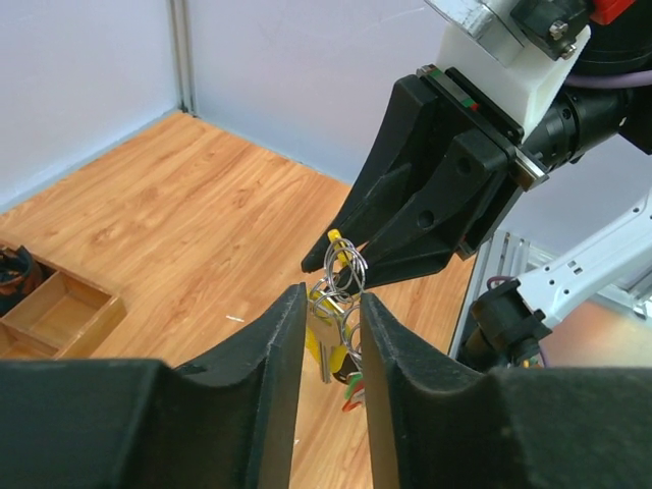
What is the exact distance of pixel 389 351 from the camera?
3.38 inches

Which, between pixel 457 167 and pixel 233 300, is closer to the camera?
pixel 457 167

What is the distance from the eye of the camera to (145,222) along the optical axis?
2.145ft

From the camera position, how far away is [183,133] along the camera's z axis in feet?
2.730

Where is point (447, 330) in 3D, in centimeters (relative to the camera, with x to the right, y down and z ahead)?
(17.9, 12.8, 61.6)

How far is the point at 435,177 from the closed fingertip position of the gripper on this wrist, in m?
0.076

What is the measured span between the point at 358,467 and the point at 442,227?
367mm

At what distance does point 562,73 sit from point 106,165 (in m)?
0.772

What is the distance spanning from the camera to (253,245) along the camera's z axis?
662 millimetres

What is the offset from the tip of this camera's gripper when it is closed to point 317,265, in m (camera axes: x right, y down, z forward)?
(-0.008, -0.008, 0.083)

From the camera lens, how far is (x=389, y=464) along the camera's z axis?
7.0 centimetres

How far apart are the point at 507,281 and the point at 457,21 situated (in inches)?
16.41

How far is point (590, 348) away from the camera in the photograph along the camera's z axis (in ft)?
2.106

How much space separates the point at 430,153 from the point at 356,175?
26.71 inches

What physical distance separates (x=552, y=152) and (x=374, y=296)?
14.6 cm

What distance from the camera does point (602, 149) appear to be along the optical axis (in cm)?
64.4

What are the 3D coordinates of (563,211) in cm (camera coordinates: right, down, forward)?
(43.2, -6.9, 73.6)

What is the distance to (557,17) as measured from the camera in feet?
0.407

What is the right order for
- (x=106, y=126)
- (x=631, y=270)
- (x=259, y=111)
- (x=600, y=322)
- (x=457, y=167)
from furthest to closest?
(x=259, y=111), (x=106, y=126), (x=600, y=322), (x=631, y=270), (x=457, y=167)

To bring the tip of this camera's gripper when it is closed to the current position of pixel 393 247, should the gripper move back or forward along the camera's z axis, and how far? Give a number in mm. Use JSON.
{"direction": "forward", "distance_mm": 53}

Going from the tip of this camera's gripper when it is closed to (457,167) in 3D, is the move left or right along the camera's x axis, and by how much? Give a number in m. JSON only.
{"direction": "right", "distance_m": 0.055}

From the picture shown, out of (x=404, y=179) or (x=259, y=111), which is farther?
(x=259, y=111)

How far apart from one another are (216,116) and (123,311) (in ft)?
1.838

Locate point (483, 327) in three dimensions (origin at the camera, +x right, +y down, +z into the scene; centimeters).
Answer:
(19.1, 10.1, 50.3)

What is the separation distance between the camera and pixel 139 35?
73.8 cm

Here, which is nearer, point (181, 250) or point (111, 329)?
point (111, 329)

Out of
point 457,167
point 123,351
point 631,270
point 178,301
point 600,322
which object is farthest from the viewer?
point 600,322
